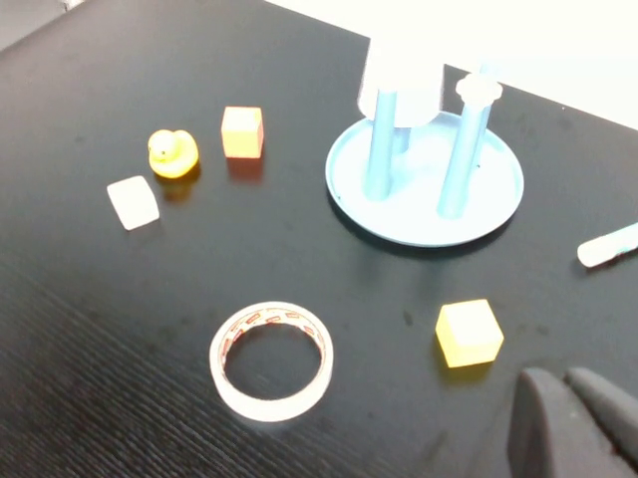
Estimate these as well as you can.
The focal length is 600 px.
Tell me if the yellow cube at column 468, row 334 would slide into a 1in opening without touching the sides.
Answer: no
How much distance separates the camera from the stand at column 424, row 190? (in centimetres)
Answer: 57.3cm
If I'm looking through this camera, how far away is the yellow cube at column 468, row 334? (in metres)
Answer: 0.436m
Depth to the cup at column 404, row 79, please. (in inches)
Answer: 20.2in
